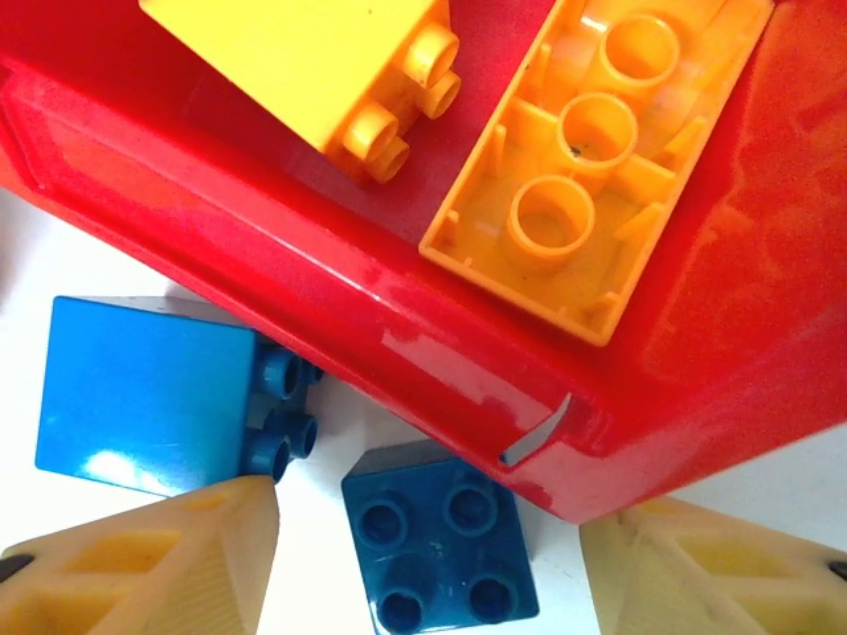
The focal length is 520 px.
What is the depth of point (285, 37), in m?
0.08
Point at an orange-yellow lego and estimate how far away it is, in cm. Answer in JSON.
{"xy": [346, 72], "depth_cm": 8.0}
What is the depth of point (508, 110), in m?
0.09
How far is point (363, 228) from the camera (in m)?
0.07
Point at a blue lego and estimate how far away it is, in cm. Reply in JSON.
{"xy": [437, 528], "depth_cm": 9.3}
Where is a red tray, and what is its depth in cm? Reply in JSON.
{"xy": [127, 139], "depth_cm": 7.3}
